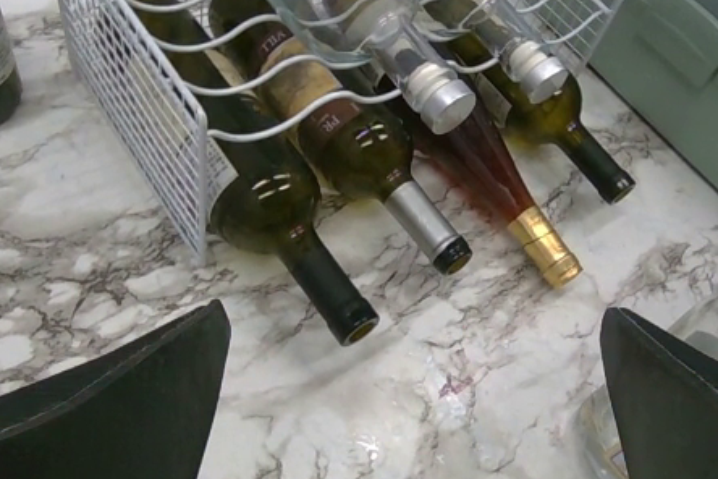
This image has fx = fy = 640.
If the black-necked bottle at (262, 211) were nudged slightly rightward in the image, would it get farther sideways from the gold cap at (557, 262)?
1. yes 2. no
2.
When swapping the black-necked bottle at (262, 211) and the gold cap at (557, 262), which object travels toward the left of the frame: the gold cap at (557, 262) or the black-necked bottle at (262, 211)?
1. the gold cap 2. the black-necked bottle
1.
